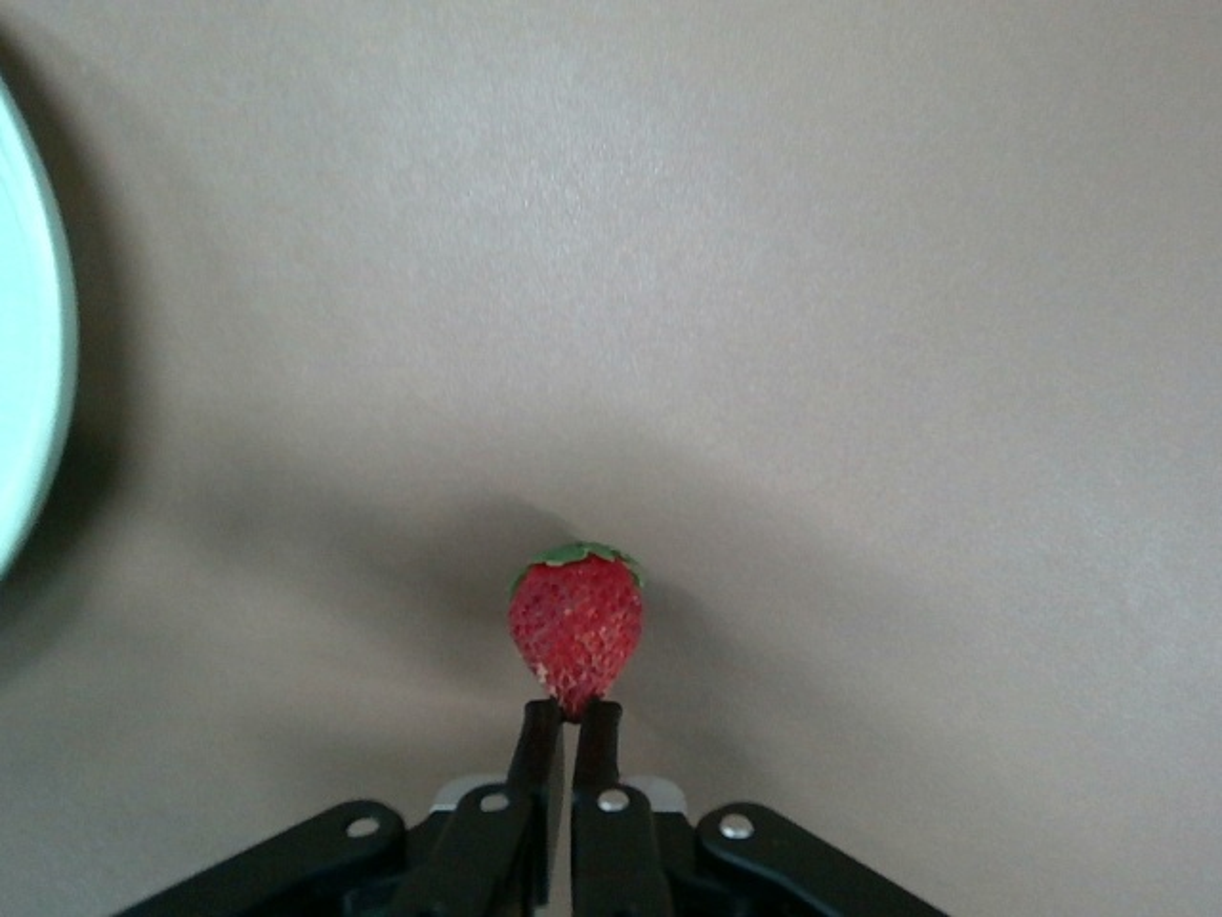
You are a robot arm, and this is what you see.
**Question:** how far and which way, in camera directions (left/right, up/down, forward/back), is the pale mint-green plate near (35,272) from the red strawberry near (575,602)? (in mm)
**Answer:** left by 117, then up by 69, then forward by 8

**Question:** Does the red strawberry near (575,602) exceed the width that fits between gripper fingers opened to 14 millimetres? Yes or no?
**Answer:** Yes.

